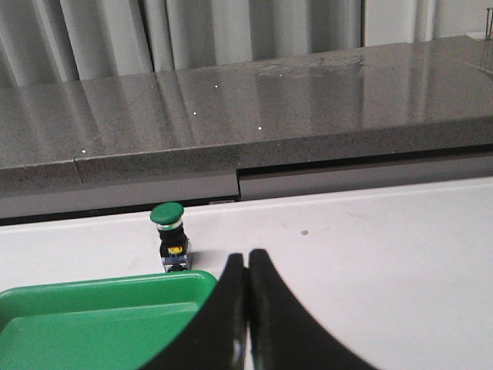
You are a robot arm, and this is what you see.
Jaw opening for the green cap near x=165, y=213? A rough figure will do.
35 mm
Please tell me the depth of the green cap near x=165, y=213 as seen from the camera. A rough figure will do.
420 mm
